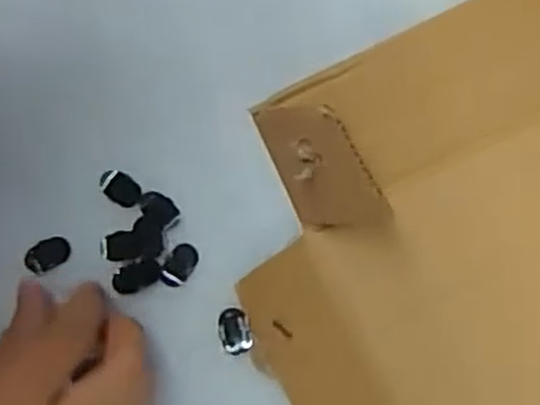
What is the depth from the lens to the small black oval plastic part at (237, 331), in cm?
34.1
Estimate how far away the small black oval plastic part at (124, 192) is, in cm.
35.5
